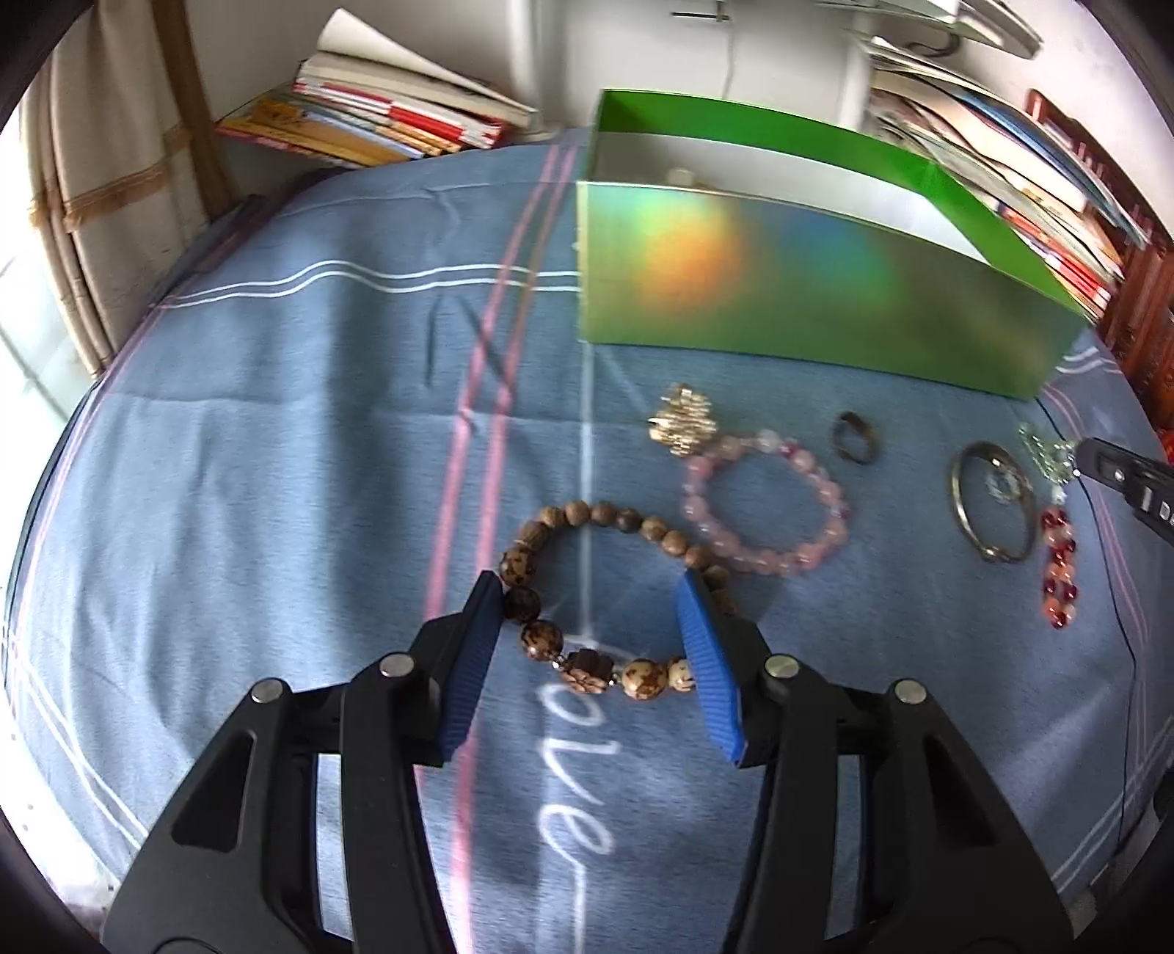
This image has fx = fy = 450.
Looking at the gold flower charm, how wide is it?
0.020 metres

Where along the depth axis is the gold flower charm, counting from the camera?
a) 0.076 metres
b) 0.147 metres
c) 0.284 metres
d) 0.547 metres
b)

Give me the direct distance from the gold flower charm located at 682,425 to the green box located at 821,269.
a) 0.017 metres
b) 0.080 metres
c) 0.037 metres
b)

